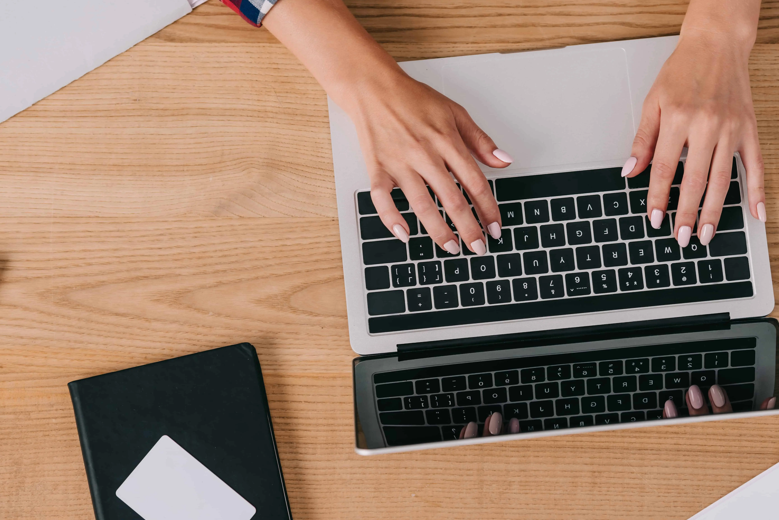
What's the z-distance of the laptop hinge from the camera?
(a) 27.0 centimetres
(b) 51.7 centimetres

b

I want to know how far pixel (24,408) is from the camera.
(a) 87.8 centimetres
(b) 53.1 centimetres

b

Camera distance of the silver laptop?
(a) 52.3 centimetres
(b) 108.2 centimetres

a

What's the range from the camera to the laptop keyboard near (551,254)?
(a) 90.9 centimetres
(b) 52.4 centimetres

b

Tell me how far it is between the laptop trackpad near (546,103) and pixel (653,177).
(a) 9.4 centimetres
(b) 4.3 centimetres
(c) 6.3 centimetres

a

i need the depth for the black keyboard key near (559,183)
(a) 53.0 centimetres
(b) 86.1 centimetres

a

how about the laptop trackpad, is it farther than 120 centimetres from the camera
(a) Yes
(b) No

b

